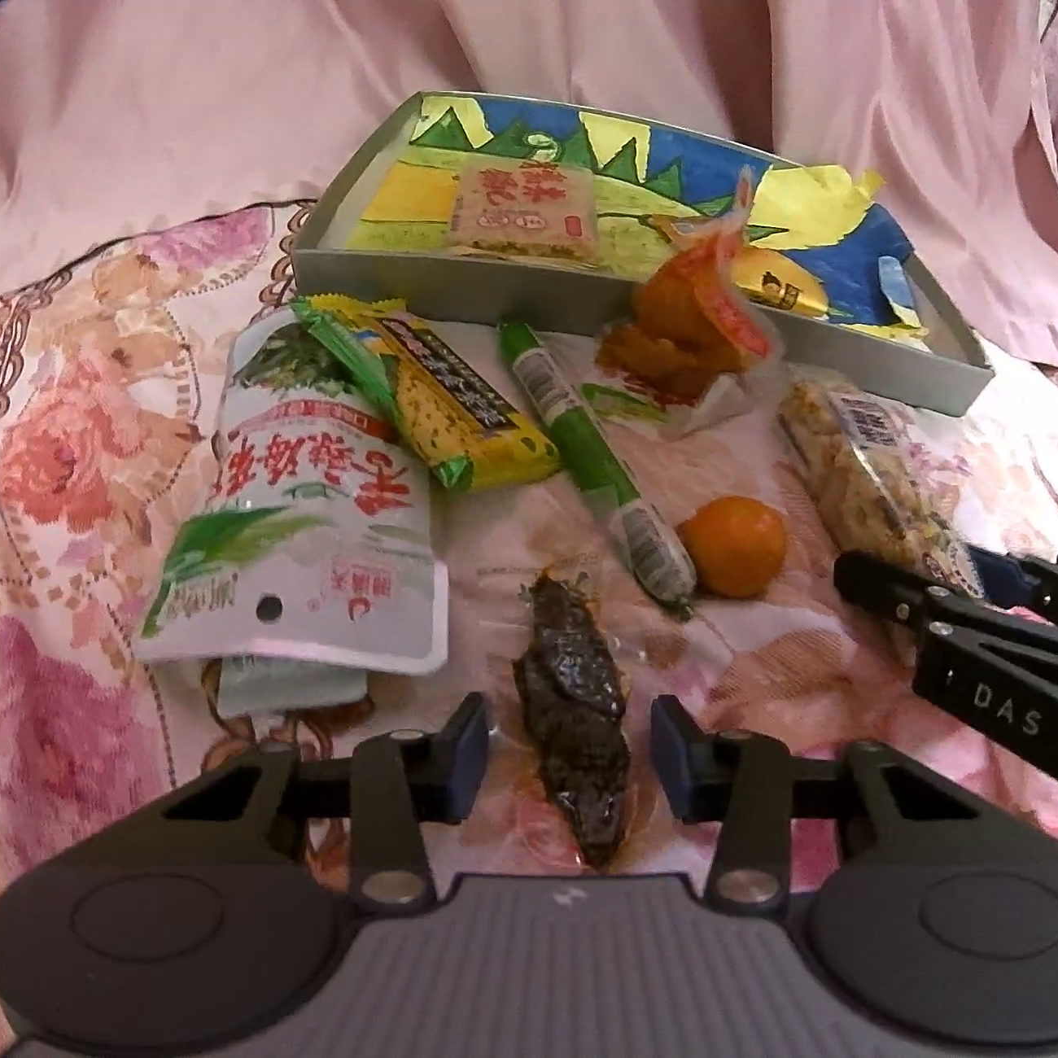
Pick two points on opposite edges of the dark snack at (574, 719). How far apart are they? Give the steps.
Real size ≈ 2.5 cm
Endpoints: (526, 730), (625, 709)
Apparent size = √((625 - 526)² + (730 - 709)²) = 101 px
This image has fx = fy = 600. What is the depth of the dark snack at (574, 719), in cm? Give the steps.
Depth = focal length · real size / apparent size = 600 · 2.5 / 101 = 14.9 cm
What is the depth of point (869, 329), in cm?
30.2
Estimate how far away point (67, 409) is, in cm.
17.4
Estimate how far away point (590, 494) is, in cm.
19.9
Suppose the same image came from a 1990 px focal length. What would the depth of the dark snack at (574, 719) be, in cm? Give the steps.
Depth = focal length · real size / apparent size = 1990 · 2.5 / 101 = 49.3 cm
